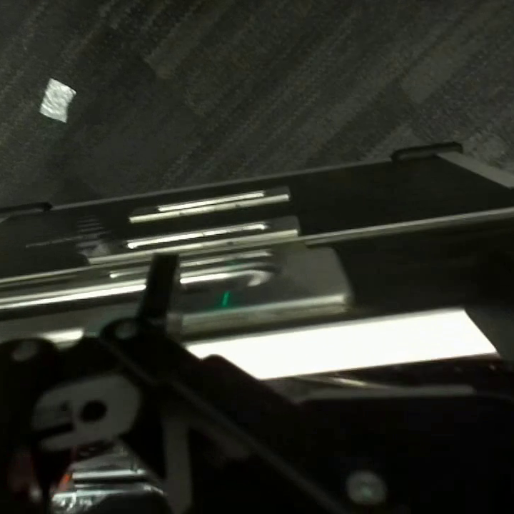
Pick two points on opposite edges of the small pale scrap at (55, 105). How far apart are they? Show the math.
Real size ≈ 6.7 cm
Edge pixels: (52, 118), (63, 83)
Size in the image = √((63 - 52)² + (118 - 83)²) = 37 px
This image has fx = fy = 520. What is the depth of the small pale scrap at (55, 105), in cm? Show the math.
Distance from the camera = focal length · real size / size in the image = 520 · 6.7 / 37 = 94.2 cm
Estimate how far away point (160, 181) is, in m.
1.007
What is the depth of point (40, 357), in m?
0.102
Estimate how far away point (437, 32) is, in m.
0.880
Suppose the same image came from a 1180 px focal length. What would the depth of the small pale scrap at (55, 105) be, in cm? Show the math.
Distance from the camera = focal length · real size / size in the image = 1180 · 6.7 / 37 = 213.7 cm
